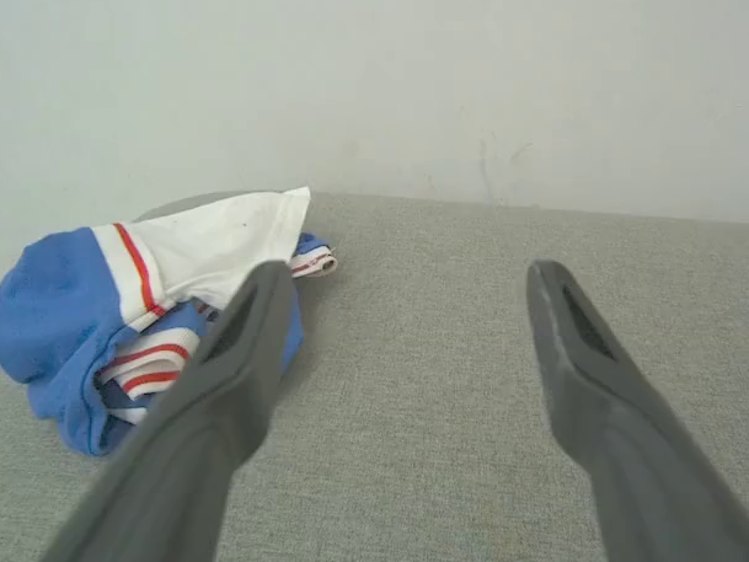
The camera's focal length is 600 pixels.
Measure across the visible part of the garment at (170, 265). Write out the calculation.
Actual size ~ 16.6 cm
Opposite edges: (25, 384), (258, 193)
Size in pixels = sqrt((258 - 25)**2 + (384 - 193)**2) = 301 px
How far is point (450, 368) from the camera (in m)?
0.319
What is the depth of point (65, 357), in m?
0.284
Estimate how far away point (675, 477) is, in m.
0.064
